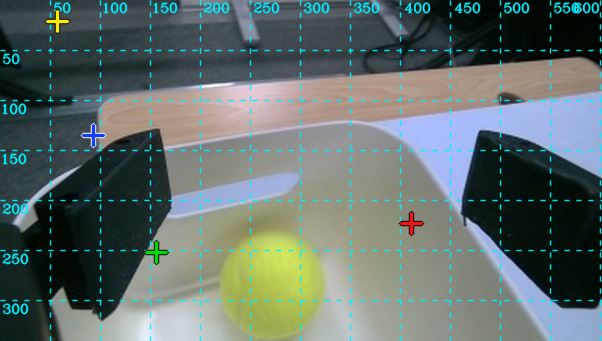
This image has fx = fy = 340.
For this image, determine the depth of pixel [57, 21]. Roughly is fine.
Roughly 1.3m from the viewpoint.

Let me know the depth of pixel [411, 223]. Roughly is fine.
Close to 0.2m.

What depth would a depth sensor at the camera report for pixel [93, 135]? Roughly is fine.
Somewhere near 1.1m.

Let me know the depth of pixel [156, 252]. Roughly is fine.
Somewhere near 0.2m.

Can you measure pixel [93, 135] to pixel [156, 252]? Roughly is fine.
They're about 1.1m apart.

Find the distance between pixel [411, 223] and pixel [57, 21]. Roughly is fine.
Around 1.7m, point to point.

